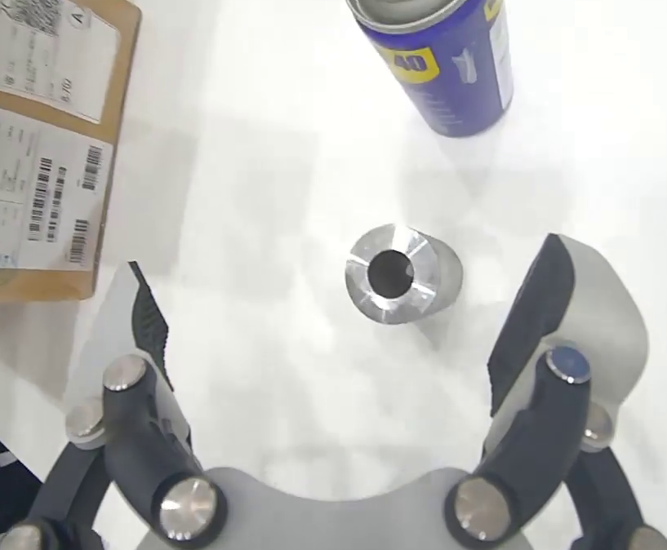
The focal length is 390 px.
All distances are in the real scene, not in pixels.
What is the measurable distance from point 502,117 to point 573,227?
5.9cm

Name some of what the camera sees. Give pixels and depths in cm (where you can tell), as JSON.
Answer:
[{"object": "cylinder", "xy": [402, 285]}, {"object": "can", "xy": [434, 12], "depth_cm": 9.5}]

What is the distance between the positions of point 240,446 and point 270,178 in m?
0.16

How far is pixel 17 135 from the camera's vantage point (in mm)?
249

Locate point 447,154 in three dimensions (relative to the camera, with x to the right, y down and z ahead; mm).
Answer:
(54, -56, 183)

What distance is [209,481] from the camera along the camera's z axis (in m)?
0.06

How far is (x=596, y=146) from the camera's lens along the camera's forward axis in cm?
15.3

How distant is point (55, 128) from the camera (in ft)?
0.88

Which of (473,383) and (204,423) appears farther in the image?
(204,423)

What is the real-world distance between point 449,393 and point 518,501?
0.13 m

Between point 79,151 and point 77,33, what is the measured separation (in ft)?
0.28

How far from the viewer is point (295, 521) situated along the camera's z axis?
0.200ft

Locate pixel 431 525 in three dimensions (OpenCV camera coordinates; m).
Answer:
(0.014, 0.036, 0.060)

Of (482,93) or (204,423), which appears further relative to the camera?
(204,423)

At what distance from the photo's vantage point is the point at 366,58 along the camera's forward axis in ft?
0.67

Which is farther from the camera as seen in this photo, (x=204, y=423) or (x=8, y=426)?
(x=8, y=426)

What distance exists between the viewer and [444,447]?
0.19 metres

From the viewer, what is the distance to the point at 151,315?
101 mm
